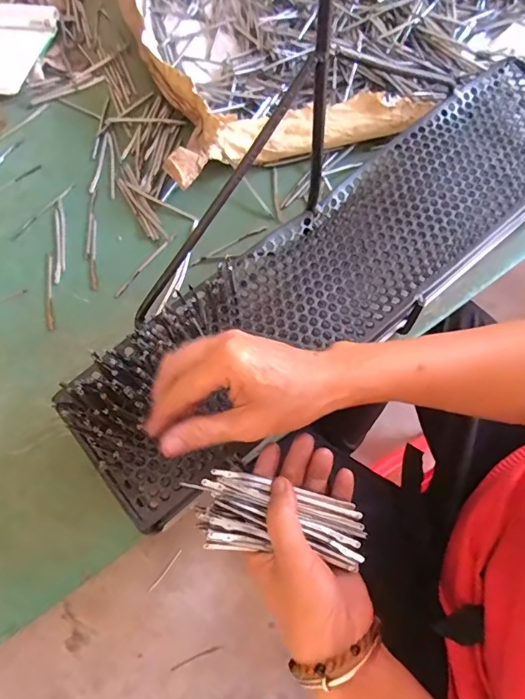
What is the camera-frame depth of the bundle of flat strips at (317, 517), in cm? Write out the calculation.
Edge pixels: (182, 486), (362, 514)
Actual size across the view ≈ 12.6 cm
Apparent size = √((362 − 182)² + (514 − 486)²) = 182 px
Focal length ≈ 460 px
Depth = focal length × actual size / apparent size = 460 × 12.6 / 182 = 31.8 cm
